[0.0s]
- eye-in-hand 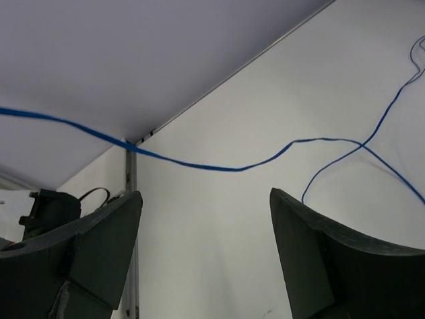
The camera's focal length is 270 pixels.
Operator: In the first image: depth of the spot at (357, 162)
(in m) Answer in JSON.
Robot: {"value_m": 0.309}
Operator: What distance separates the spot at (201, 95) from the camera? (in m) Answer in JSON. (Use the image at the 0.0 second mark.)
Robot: {"value_m": 0.647}
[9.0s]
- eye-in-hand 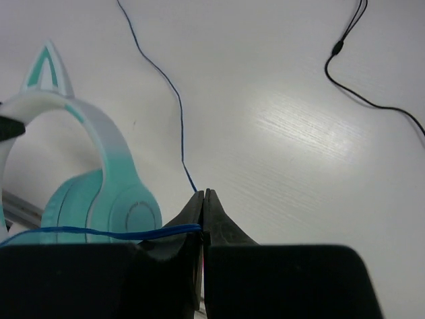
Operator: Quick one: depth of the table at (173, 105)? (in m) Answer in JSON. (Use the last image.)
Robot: {"value_m": 0.417}
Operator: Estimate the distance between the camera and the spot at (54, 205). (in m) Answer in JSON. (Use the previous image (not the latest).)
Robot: {"value_m": 0.412}
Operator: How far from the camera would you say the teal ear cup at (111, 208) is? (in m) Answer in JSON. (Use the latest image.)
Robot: {"value_m": 0.181}
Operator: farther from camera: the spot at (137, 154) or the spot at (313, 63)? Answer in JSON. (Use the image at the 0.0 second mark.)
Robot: {"value": "spot at (137, 154)"}
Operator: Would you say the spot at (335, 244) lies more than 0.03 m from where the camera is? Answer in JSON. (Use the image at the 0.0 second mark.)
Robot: {"value": true}
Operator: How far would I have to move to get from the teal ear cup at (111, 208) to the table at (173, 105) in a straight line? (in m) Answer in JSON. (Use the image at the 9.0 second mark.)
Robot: {"value_m": 0.264}
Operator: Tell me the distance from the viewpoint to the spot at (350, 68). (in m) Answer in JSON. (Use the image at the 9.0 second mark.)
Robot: {"value_m": 0.401}
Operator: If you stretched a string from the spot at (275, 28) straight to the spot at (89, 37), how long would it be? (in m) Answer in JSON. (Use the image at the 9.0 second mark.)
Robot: {"value_m": 0.299}
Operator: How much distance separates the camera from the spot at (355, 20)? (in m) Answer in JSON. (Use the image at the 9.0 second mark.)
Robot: {"value_m": 0.403}
